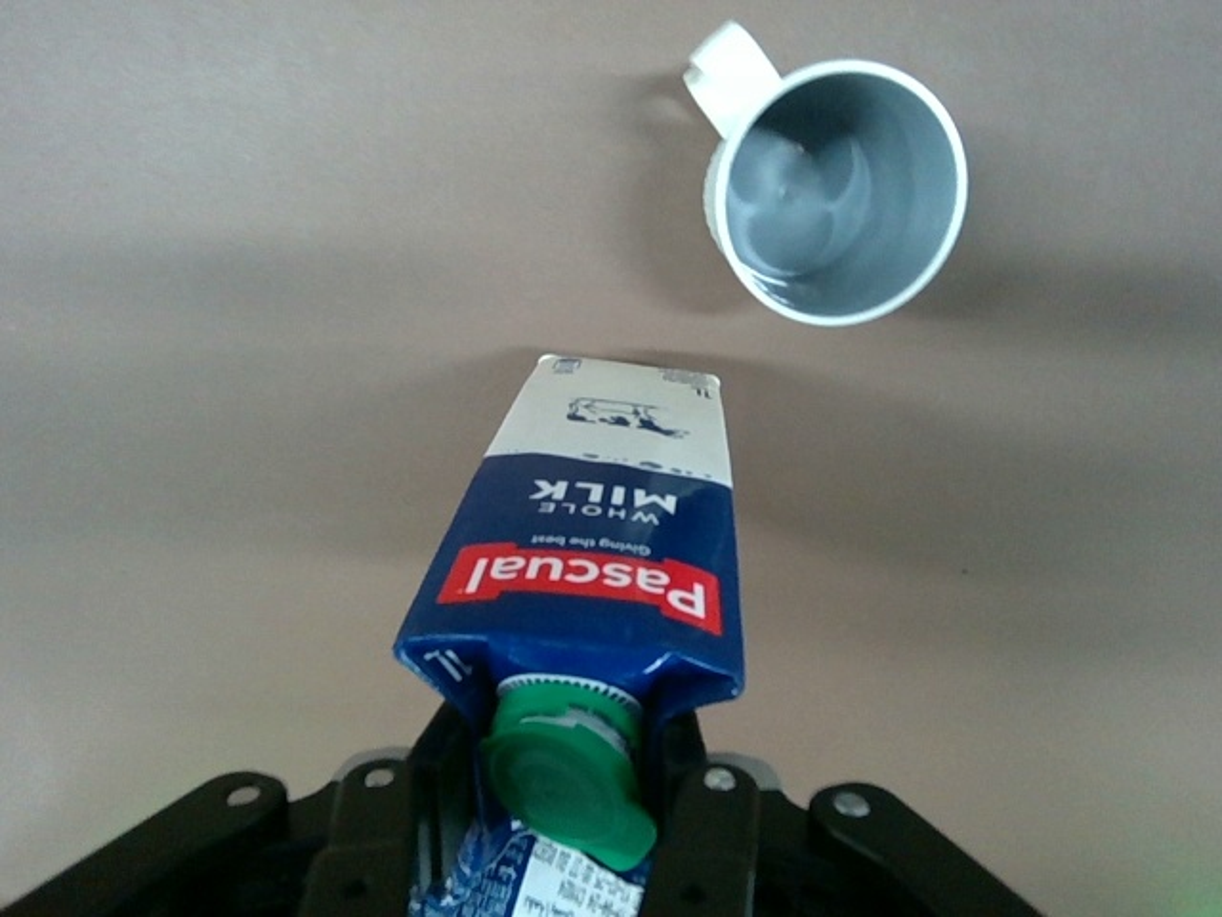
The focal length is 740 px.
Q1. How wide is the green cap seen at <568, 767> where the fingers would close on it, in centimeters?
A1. Around 2.9 centimeters

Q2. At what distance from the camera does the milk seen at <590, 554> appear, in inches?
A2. Around 6.4 inches

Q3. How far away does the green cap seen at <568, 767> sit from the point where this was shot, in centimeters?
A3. Around 12.9 centimeters

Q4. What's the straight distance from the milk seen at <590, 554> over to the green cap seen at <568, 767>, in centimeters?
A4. Around 4.7 centimeters

